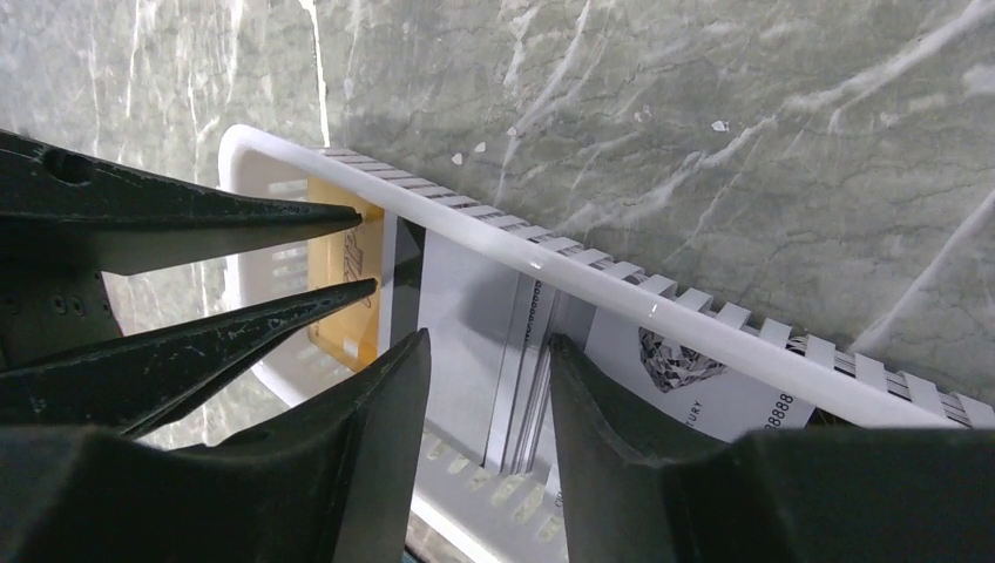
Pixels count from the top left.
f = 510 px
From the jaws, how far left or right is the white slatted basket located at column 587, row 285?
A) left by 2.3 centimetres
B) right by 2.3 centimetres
B
